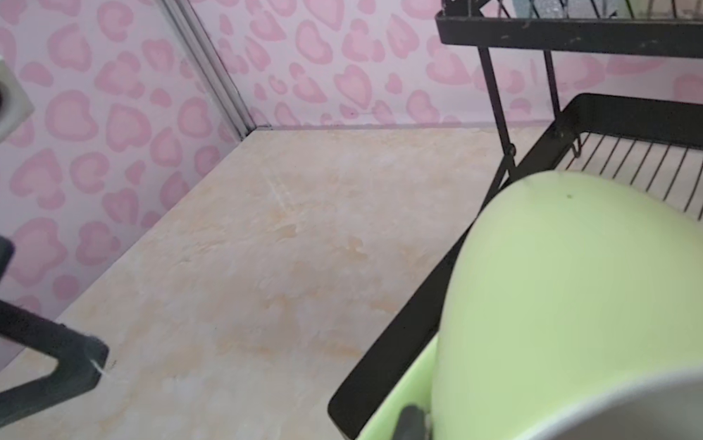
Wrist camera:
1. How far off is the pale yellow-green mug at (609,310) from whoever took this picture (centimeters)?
6.6 centimeters
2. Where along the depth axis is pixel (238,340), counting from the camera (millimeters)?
547 millimeters
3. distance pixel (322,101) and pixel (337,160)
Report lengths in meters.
0.155 meters
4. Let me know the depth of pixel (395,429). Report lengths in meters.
0.094 meters
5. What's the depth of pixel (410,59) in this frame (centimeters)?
68.4 centimeters
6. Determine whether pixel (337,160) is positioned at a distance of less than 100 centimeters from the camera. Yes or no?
yes
